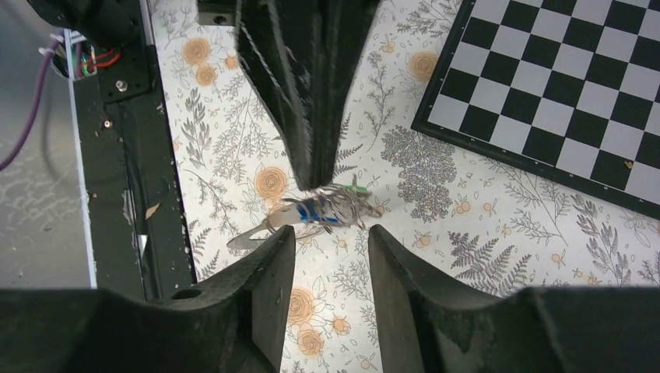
How far are the pincers' tips from the black-and-white checkerboard at pixel (542, 97)? In millimetres, please. A rough figure will do. Digits only.
Answer:
346
